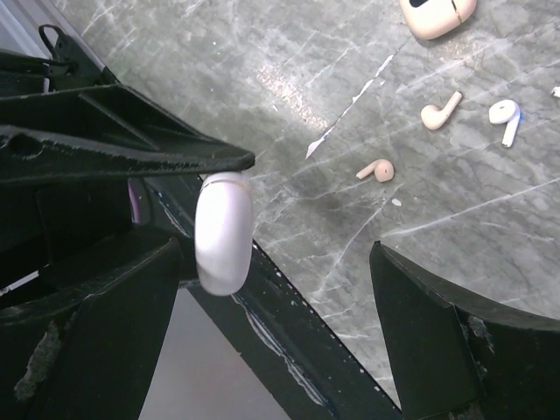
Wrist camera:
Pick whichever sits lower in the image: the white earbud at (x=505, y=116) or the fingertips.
the fingertips
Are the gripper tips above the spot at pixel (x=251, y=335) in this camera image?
yes
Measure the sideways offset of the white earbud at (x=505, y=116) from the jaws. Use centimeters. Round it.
15 centimeters right
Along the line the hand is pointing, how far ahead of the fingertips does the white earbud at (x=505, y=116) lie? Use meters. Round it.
0.11 meters
